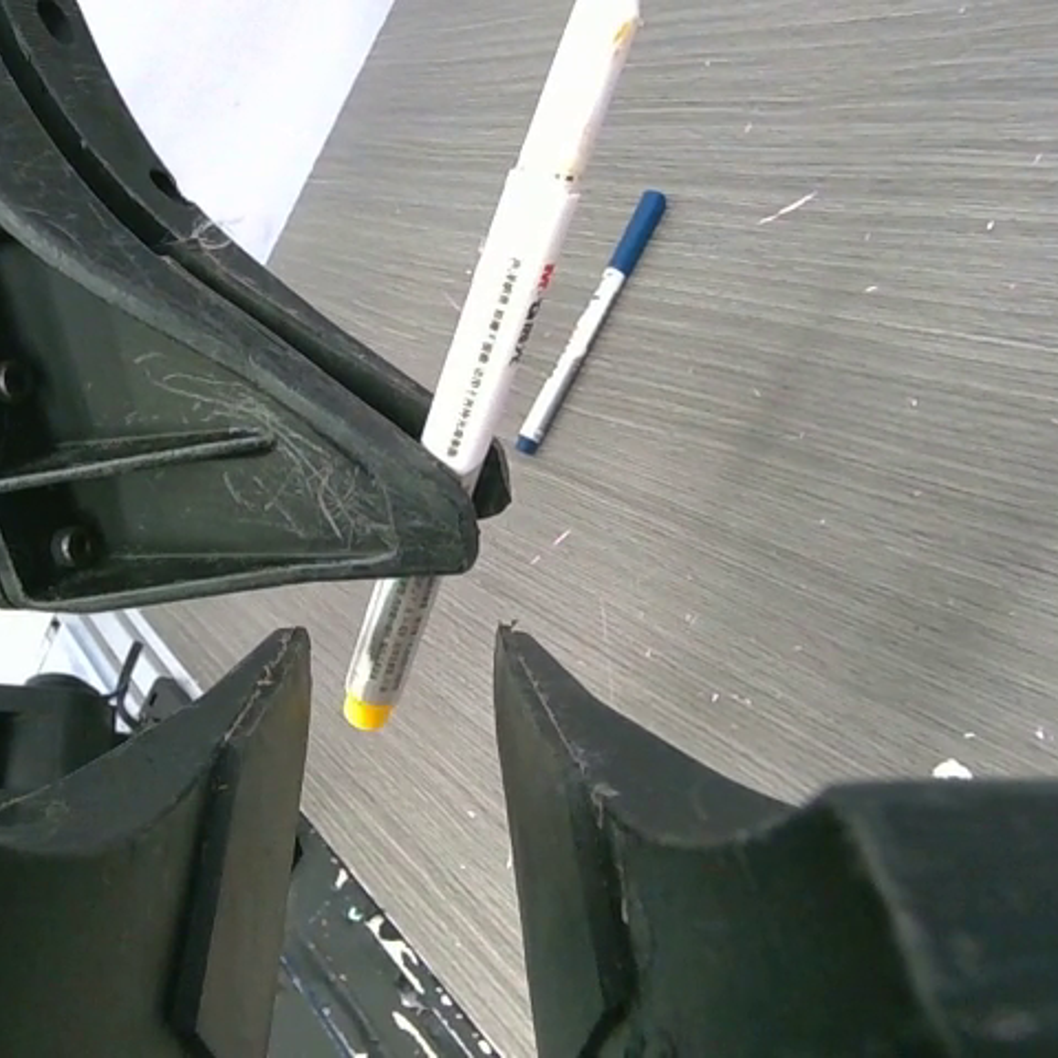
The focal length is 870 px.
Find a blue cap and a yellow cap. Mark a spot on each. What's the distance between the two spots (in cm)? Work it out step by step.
Blue cap: pixel (646, 219), depth ≈ 41.8 cm
Yellow cap: pixel (362, 715), depth ≈ 15.8 cm
Offset in the image plane ≈ 22.5 cm
Depth offset = 41.8 − 15.8 = 26.0 cm
Distance = √(offset in the image plane² + depth offset²) = √(22.5² + 26.0²) = 34.4 cm
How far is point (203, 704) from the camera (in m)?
0.107
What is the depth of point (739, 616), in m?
0.337
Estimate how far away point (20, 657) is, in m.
0.768
